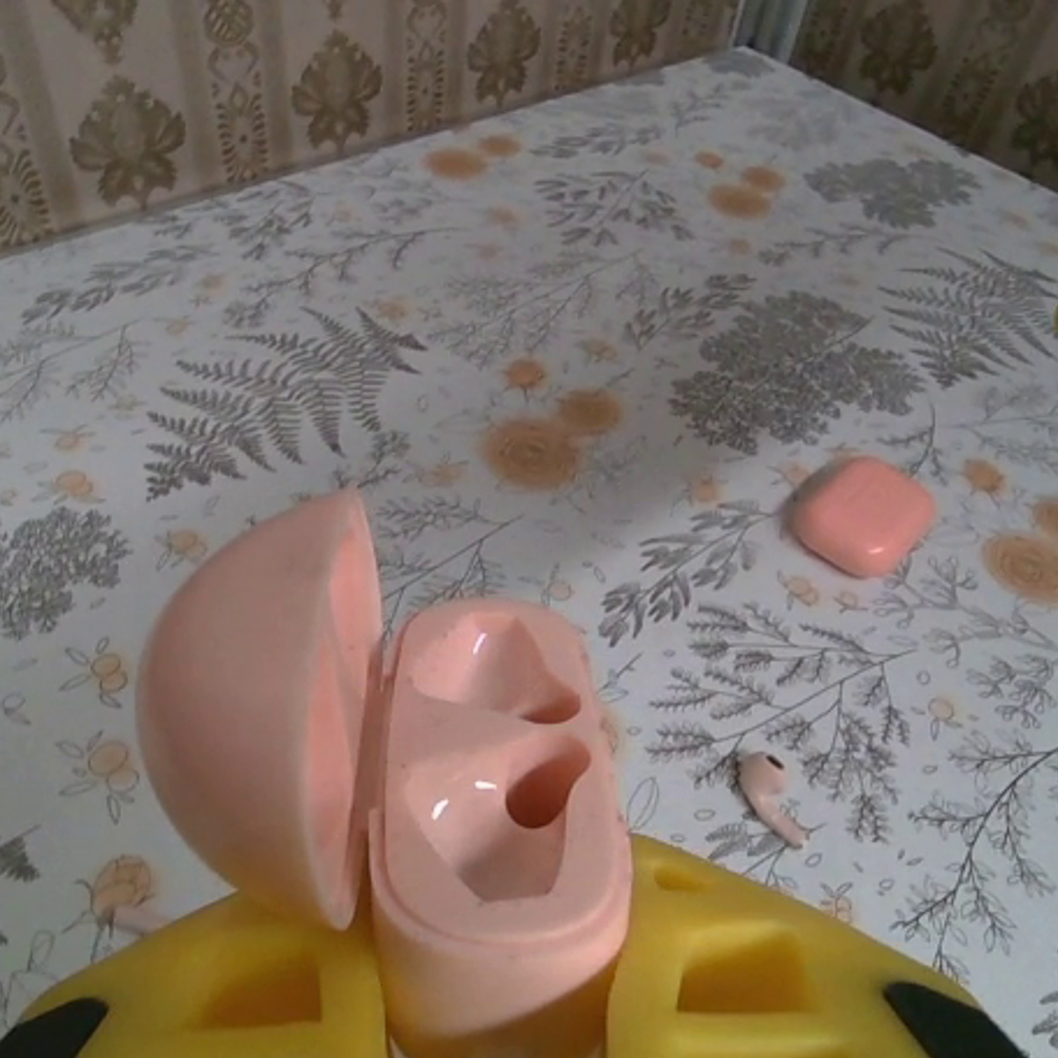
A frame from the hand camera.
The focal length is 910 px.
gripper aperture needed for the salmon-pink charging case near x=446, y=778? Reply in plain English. Close to 4.4 centimeters.
